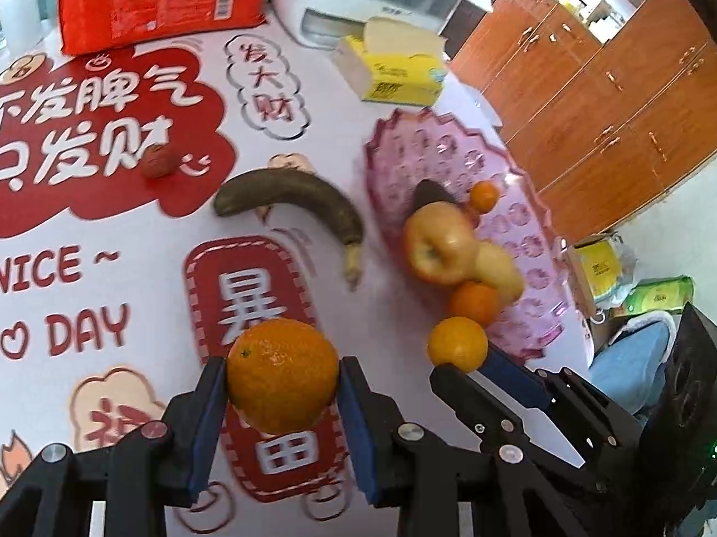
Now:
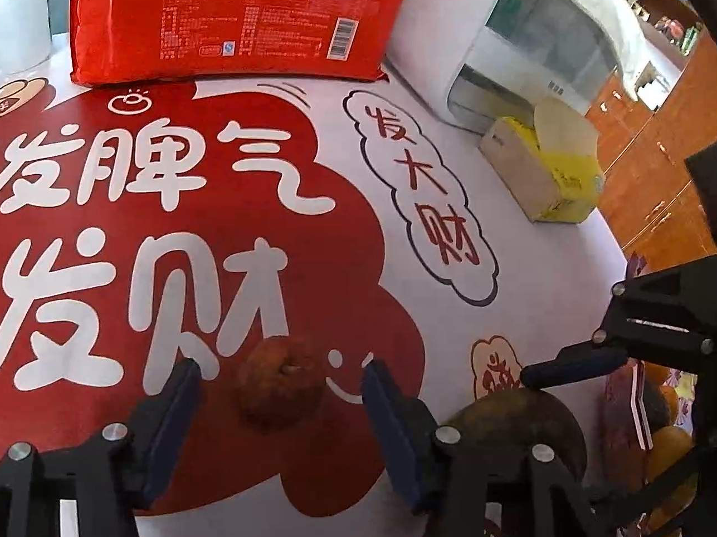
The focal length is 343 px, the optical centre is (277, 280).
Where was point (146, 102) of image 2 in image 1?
[107, 61]
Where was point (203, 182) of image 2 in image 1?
[136, 96]
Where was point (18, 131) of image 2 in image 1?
[36, 85]
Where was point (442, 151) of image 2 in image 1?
[292, 64]
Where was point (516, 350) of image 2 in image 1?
[311, 163]
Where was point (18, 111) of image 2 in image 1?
[32, 74]
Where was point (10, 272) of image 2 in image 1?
[45, 144]
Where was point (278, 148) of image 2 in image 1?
[177, 76]
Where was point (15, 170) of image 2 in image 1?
[39, 104]
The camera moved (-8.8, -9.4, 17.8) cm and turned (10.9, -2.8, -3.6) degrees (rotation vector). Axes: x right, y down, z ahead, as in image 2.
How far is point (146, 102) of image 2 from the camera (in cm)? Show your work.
Same point in image 1: (107, 61)
Lens distortion: too large to triangulate
Depth by eye ≈ 20.7 cm
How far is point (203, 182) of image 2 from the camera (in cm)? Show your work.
Same point in image 1: (136, 96)
Lens distortion: too large to triangulate
Depth by eye ≈ 17.7 cm
